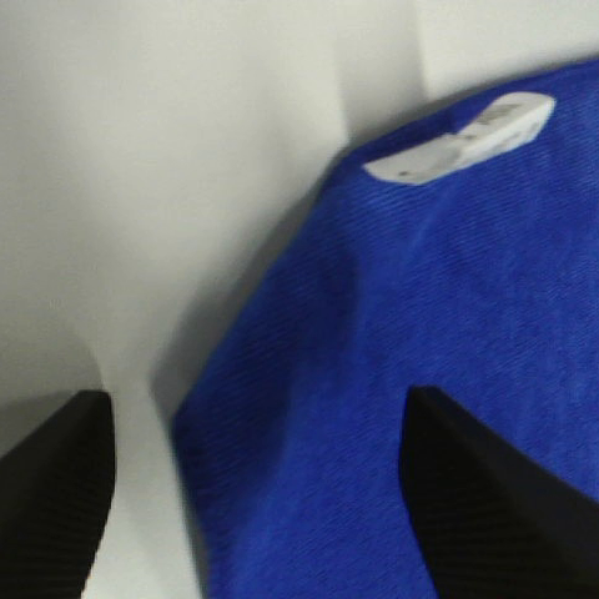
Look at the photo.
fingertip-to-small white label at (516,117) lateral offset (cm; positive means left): -5.1
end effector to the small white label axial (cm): 2.2
